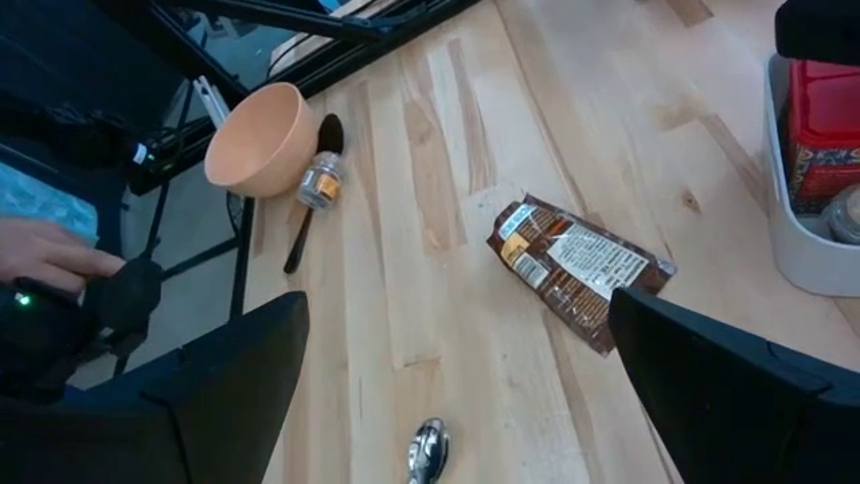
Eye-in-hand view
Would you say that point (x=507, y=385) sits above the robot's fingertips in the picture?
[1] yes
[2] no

[2]

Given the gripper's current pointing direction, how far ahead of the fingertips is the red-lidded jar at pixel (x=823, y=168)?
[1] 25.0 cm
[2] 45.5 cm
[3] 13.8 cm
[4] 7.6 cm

[3]

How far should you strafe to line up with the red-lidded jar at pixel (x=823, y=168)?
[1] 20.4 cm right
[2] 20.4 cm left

[1]

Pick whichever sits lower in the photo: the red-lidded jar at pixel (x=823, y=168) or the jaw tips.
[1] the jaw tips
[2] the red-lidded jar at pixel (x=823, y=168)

[1]

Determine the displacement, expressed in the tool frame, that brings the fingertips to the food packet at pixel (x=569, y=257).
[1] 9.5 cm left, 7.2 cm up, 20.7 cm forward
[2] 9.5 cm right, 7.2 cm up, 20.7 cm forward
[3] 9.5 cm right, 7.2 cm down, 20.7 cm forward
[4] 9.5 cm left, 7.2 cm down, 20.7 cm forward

[3]

